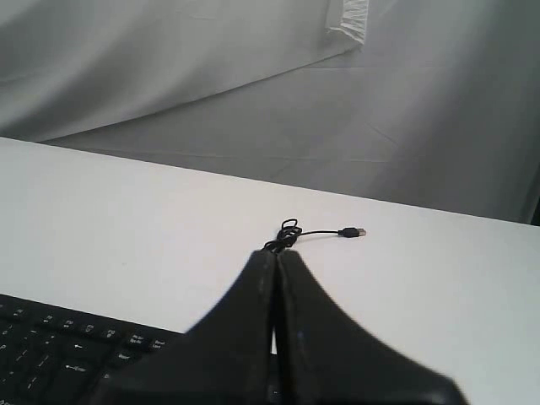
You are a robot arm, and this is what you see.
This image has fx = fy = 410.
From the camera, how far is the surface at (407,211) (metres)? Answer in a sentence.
The distance between the lens and the surface at (407,211) is 0.635 metres.
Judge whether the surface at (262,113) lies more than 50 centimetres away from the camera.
yep
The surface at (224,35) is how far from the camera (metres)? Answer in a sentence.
From the viewpoint of this photo, the surface at (224,35) is 0.985 metres away.
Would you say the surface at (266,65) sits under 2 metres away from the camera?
yep
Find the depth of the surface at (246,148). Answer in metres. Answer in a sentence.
From the viewpoint of this photo, the surface at (246,148) is 1.092 metres away.
